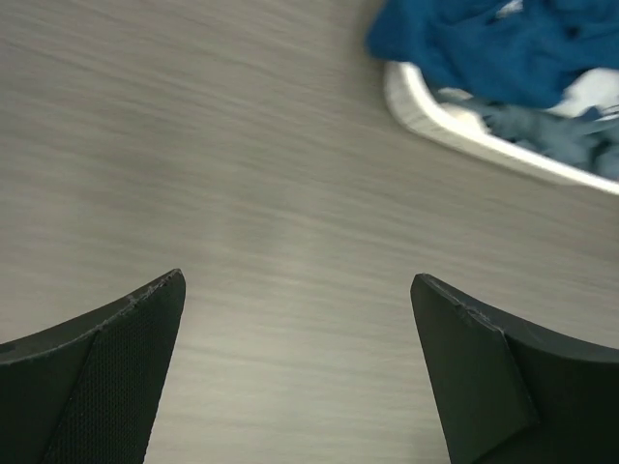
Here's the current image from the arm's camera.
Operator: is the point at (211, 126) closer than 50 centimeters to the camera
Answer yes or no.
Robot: yes
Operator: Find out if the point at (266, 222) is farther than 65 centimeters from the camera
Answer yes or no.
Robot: no
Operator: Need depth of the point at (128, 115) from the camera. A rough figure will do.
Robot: 35 centimeters
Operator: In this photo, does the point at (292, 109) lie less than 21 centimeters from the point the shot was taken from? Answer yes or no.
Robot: no
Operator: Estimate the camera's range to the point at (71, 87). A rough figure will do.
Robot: 34 centimeters
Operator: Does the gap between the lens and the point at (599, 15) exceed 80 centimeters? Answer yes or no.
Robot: no
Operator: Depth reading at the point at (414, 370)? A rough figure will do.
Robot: 43 centimeters
